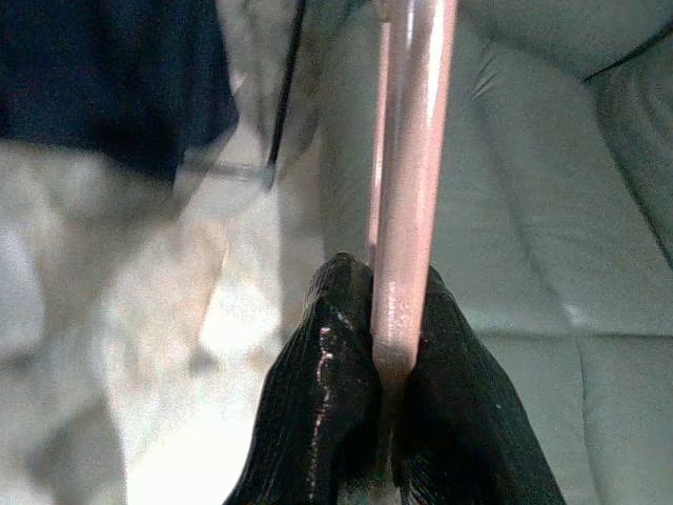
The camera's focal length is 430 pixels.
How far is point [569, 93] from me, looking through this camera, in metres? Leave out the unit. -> 0.861
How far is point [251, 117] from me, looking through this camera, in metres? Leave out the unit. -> 1.063
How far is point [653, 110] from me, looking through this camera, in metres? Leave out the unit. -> 0.810
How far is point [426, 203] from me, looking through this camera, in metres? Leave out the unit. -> 0.061
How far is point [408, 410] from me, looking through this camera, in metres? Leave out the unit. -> 0.063
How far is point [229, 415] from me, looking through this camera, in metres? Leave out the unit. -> 0.745
